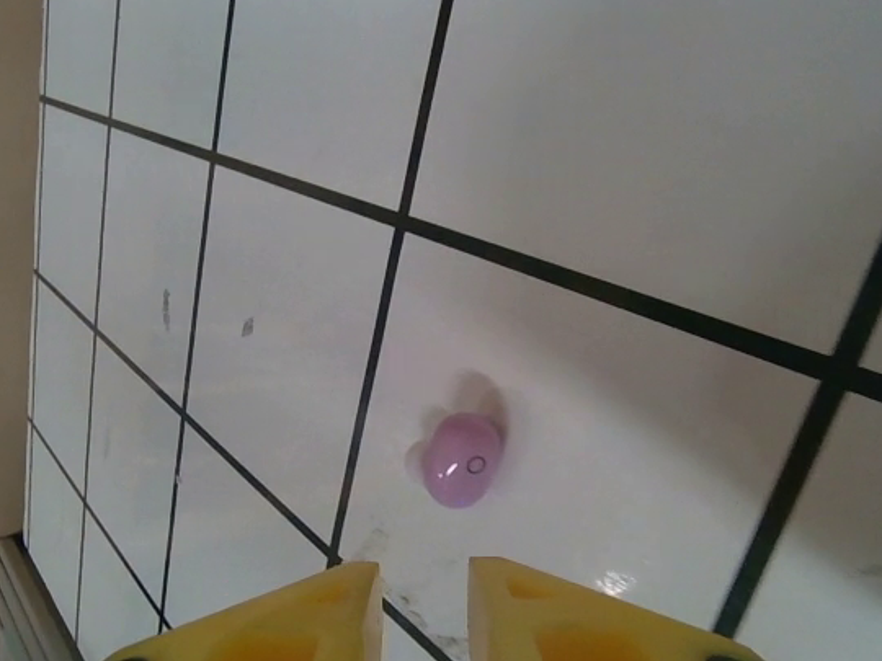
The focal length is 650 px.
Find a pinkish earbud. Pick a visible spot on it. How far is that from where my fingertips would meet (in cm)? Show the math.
Where the fingertips would meet: at (425, 592), depth ≈ 9.3 cm
Pinkish earbud: at (464, 449), depth ≈ 14.0 cm
Ahead = object depth - fingertip depth = 14.0 - 9.3 = 4.7 cm
Right of the fingertips ≈ 1.0 cm
Down from the fingertips ≈ -1.4 cm
Distance = sqrt(ahead^2 + right^2 + down^2) = sqrt(4.7^2 + 1.0^2 + (-1.4)^2) = 5.0 cm
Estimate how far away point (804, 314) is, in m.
0.099
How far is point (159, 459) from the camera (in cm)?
27.7
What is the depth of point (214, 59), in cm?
22.1
